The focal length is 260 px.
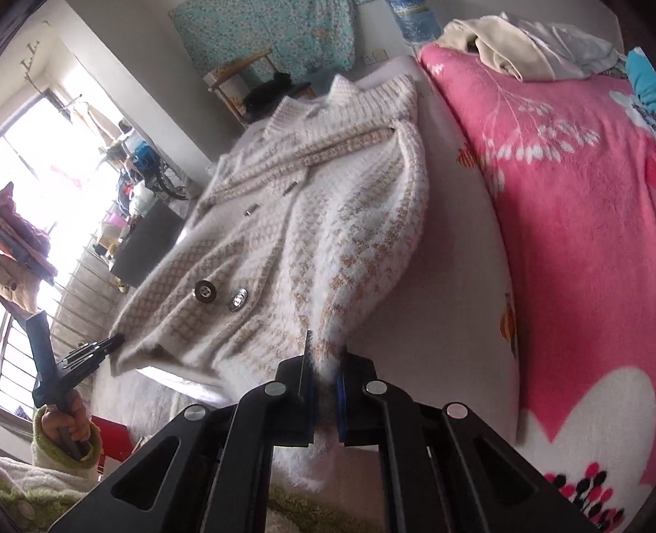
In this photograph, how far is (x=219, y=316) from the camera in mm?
260

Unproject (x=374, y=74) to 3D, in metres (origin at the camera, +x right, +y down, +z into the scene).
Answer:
(0.126, -0.513, 0.552)

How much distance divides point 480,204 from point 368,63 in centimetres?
189.7

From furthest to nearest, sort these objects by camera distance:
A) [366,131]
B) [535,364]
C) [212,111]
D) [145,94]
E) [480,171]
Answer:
[212,111], [145,94], [366,131], [480,171], [535,364]

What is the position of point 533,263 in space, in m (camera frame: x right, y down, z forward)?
(0.167, -0.005, 0.164)

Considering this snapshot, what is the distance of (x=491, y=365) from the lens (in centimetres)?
14.3

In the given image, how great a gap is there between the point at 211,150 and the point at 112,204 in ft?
4.962

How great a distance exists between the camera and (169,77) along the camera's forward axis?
4.023 ft

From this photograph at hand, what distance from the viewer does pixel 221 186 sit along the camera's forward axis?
17.87 inches

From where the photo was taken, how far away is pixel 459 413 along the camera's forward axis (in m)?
0.063

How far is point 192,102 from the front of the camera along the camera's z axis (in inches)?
56.21

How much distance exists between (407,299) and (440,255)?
0.158 feet

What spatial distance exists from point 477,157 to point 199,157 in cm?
184.2

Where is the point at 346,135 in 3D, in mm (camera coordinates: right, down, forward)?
(26, -182, 330)

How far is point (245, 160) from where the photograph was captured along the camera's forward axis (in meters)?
0.479

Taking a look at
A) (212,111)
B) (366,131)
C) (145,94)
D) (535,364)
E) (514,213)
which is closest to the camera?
(535,364)

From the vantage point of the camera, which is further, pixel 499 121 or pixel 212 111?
pixel 212 111

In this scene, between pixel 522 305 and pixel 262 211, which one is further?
pixel 262 211

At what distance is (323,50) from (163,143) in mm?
1325

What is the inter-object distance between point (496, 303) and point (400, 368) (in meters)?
0.087

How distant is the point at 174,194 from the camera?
1.910 m

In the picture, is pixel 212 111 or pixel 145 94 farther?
pixel 212 111

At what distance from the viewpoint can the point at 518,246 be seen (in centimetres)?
18.4
